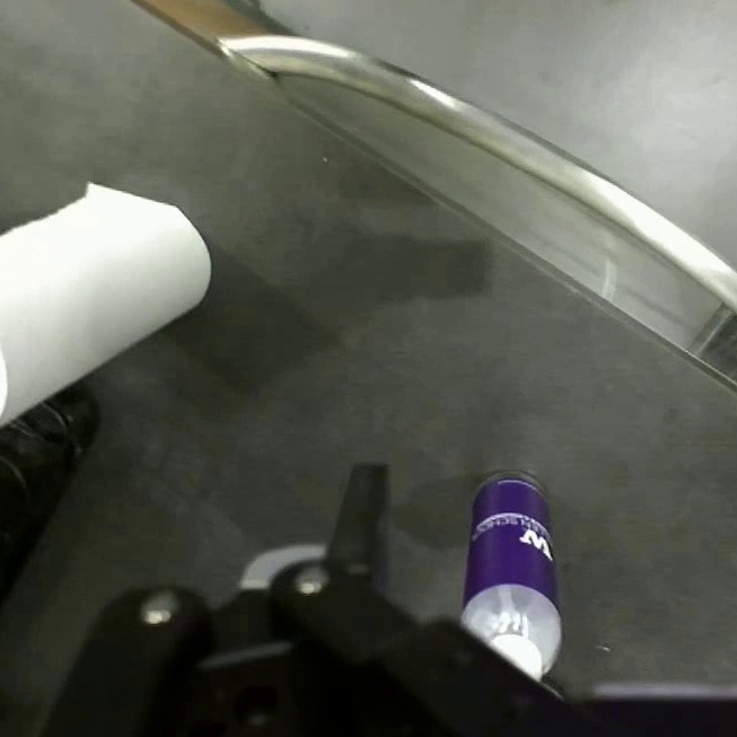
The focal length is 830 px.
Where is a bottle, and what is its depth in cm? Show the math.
Location: (512, 553)
Edge pixels: (465, 577), (556, 577)
Size in the image = 556 − 465 = 91 px
Actual size ≈ 4.5 cm
Distance from the camera = focal length × actual size / size in the image = 830 × 4.5 / 91 = 41.0 cm
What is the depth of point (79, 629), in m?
0.57
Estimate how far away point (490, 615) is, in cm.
37.7
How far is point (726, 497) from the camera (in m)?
0.51
